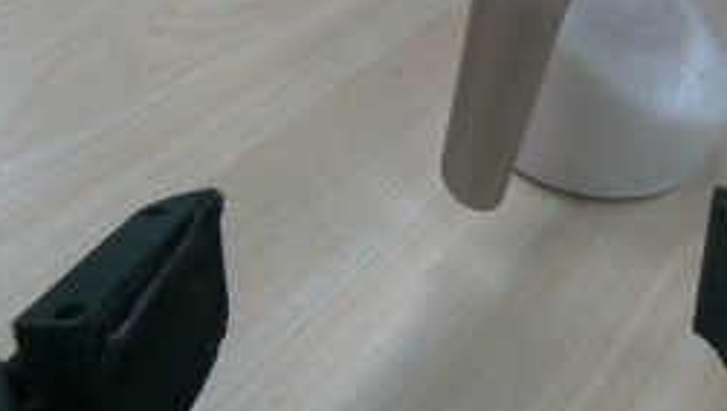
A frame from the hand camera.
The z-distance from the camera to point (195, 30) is 22.5 centimetres.
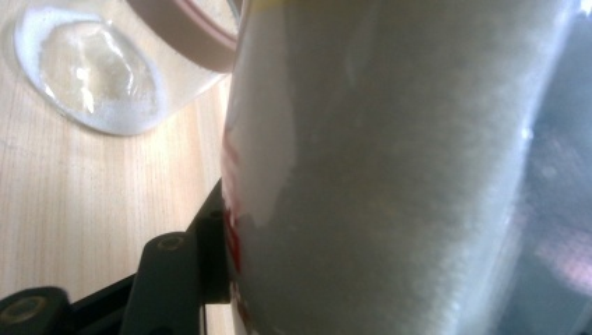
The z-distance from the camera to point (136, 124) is 17.5 centimetres.
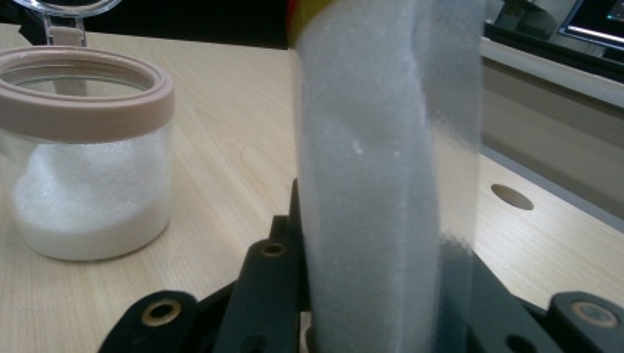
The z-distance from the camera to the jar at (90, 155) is 14.0 centimetres.
